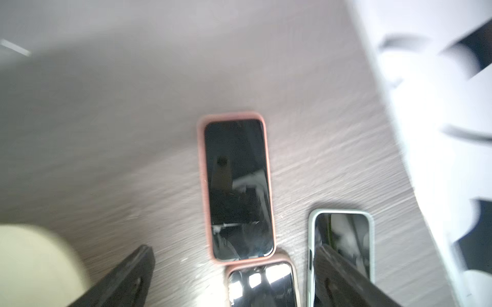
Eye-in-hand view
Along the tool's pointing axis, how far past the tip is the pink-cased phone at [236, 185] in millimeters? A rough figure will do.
approximately 93 mm
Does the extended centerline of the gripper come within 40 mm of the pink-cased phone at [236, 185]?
yes
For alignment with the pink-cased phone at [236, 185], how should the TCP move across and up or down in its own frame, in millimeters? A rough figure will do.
6 mm left, 27 mm down
